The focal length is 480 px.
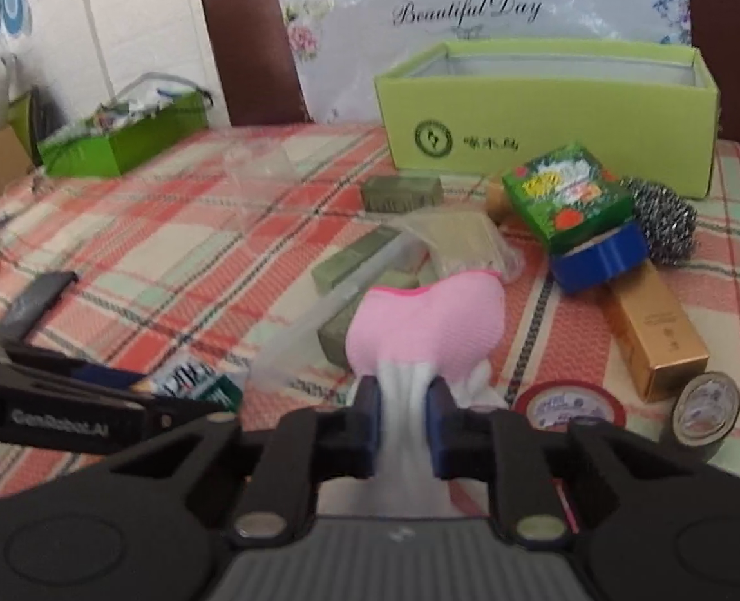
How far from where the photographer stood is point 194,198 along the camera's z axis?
486mm

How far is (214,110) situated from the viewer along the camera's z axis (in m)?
0.734

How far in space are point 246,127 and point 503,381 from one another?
623mm

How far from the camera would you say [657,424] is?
183 mm

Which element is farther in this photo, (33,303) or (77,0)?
(77,0)

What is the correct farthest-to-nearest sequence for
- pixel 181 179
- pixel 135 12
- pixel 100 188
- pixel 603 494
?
pixel 135 12 → pixel 100 188 → pixel 181 179 → pixel 603 494

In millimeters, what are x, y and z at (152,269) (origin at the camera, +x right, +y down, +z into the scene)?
(-189, -25, 387)

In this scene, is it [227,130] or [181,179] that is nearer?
[181,179]

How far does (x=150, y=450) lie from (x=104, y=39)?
40.57 inches

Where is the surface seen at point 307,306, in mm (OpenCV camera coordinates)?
(-40, 4, 305)

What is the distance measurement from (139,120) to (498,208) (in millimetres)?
589

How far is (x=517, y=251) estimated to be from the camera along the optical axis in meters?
0.293

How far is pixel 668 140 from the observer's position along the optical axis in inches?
11.15

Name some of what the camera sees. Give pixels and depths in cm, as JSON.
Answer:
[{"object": "pink cuff", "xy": [431, 324], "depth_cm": 15.0}]

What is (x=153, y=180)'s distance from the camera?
57.3 centimetres

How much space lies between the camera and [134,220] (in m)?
0.479

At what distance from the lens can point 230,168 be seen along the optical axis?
334mm

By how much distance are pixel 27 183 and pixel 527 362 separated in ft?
3.275
